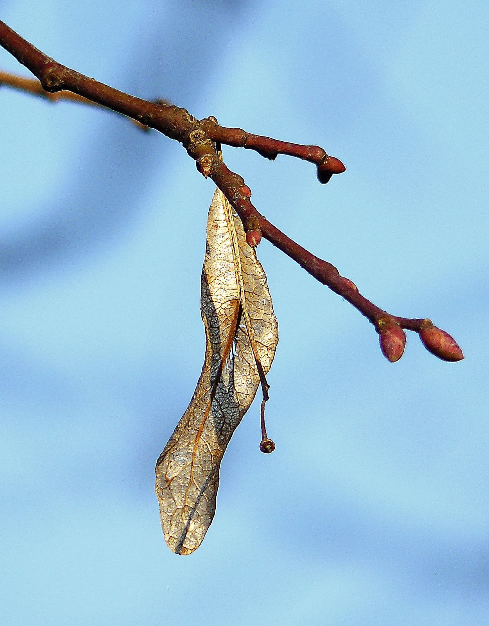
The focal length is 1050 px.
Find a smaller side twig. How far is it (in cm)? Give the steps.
Pixel: (274, 147)
Edges: (200, 125), (345, 169)
Apparent size = √((345 - 200)² + (169 - 125)²) = 152 px
Actual size ≈ 2.6 cm
Distance from the camera = focal length · actual size / apparent size = 1050 · 2.6 / 152 = 18.0 cm
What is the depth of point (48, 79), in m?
0.171
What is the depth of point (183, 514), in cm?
21.9
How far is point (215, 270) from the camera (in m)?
0.220
